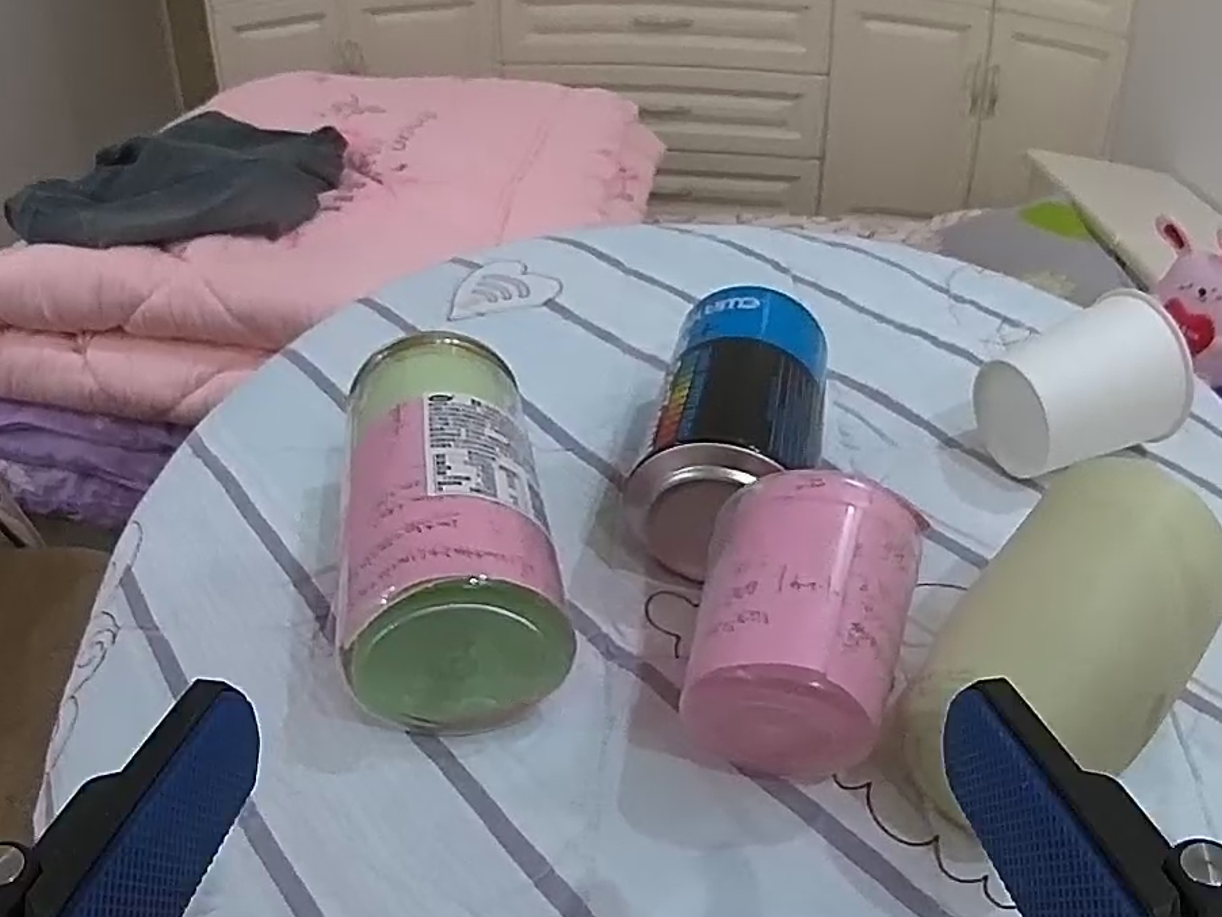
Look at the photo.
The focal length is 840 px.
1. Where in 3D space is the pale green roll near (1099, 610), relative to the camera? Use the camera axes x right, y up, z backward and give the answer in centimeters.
(12.8, -4.1, -18.2)
